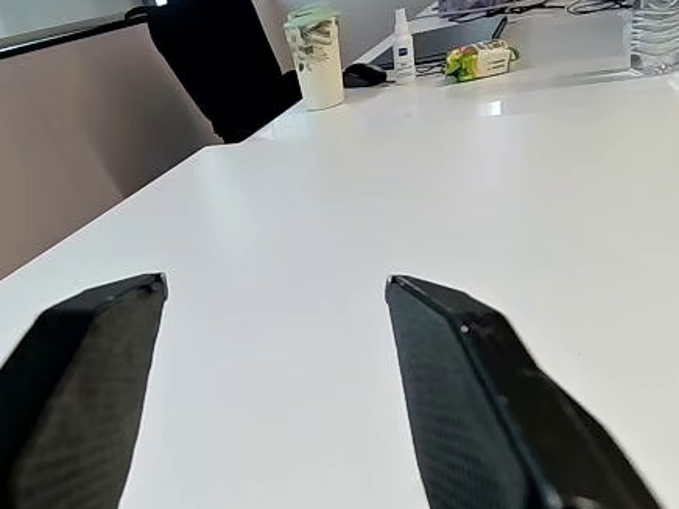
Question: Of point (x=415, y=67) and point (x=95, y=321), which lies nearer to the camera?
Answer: point (x=95, y=321)

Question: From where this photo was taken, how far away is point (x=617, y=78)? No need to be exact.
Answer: 60 cm

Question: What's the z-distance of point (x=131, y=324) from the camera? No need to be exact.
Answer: 8 cm

